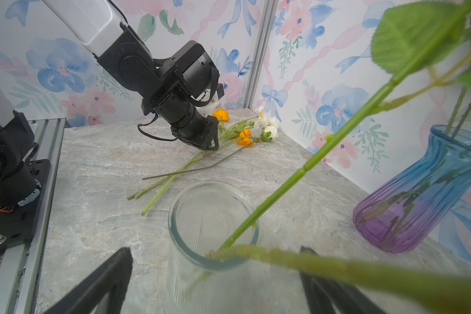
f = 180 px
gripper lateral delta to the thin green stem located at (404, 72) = right 10cm
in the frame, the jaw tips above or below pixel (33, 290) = above
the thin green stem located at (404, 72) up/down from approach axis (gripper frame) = up 8cm
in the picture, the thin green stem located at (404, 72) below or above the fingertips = above
